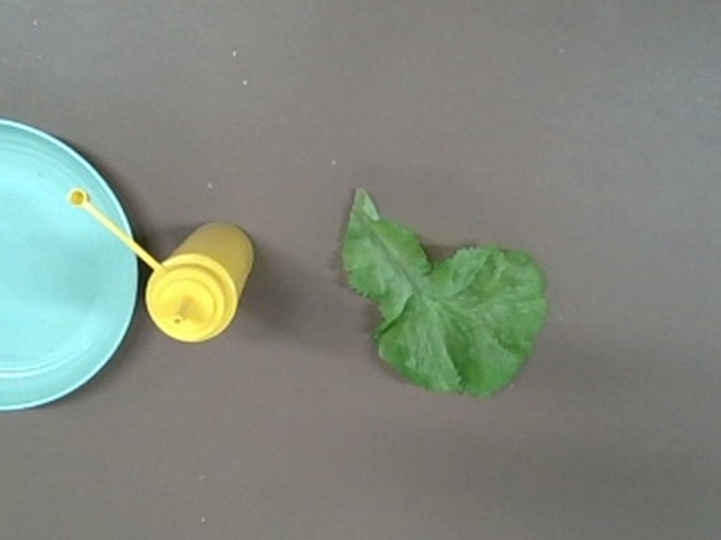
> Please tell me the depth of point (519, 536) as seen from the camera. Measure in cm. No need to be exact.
About 60 cm
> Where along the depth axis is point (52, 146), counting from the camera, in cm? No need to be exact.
About 51 cm
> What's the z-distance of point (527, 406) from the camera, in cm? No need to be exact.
About 58 cm
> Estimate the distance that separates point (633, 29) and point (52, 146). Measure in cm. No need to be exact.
About 39 cm
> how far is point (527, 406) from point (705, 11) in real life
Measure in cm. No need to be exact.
About 30 cm
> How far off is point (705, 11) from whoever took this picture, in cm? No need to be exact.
About 54 cm
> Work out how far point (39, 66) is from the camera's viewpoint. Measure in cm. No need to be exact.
About 52 cm
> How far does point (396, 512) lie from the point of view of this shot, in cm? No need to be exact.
About 59 cm
